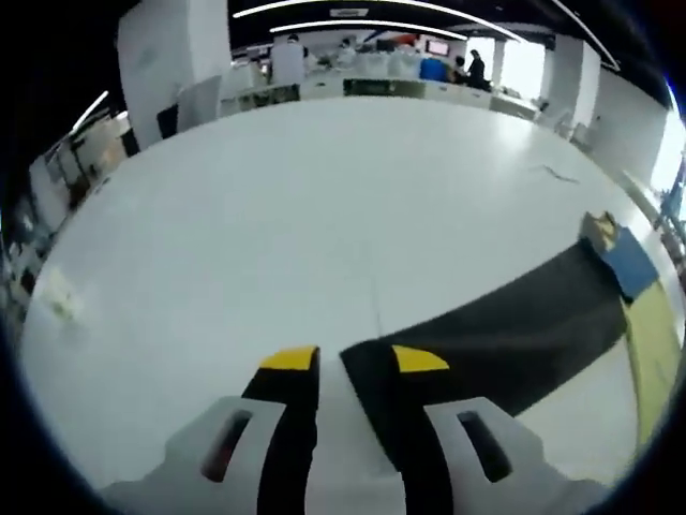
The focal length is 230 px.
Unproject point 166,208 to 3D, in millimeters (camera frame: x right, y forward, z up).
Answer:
(-284, 258, 66)

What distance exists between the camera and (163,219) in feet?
0.790

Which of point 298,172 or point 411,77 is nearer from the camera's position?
point 298,172

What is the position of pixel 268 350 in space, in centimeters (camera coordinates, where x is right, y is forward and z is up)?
(-5.5, 13.3, -6.5)

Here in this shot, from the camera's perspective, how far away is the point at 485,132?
45.3cm

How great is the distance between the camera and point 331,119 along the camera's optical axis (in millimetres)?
473

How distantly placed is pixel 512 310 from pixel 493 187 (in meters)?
0.196

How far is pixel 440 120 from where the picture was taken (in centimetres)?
48.7

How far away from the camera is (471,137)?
405 millimetres

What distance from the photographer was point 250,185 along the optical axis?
0.275 meters

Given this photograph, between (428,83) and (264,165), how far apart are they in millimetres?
2164

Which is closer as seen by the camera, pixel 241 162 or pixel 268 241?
pixel 268 241

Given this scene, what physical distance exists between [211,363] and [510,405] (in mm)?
203

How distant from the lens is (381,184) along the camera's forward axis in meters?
0.261

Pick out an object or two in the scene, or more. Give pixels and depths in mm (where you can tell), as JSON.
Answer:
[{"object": "dark grey sleeve", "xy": [504, 333], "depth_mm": 129}, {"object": "small pale scrap", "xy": [59, 300]}, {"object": "white table", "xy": [322, 193], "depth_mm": 249}]

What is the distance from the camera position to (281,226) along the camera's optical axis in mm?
213

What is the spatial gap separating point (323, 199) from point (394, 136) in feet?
0.764

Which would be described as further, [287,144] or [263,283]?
[287,144]
